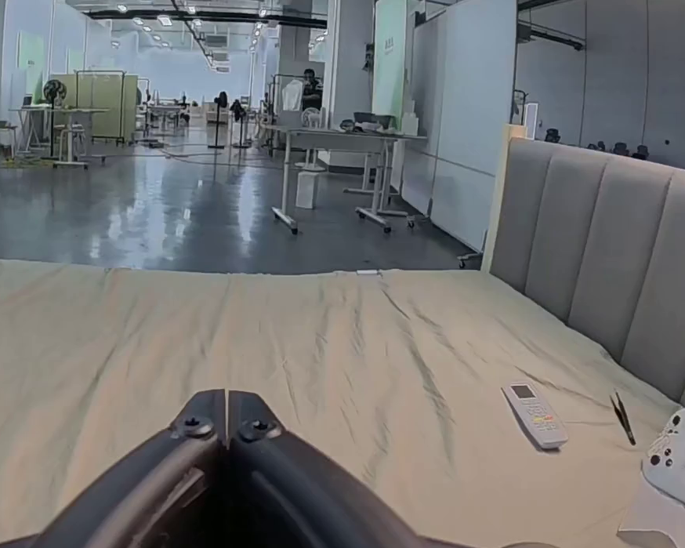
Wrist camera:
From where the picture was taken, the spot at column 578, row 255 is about 2.8 ft away.
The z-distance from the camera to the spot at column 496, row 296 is 3.3 ft.
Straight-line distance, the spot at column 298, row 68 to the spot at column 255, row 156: 5.5 ft.
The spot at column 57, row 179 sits 12.9 ft from the camera.
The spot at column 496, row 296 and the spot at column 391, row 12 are 12.1 ft apart.
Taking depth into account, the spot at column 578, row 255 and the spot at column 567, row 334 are 0.5 ft apart.
